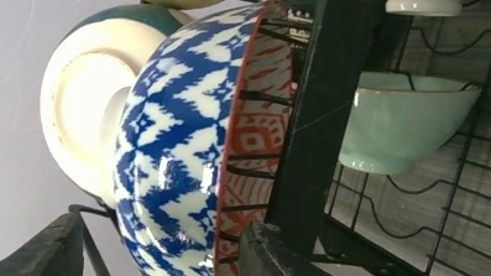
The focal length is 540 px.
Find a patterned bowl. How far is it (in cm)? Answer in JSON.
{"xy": [208, 103], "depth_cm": 14.3}
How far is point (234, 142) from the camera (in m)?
0.144
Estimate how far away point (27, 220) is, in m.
0.764
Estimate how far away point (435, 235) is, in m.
0.398
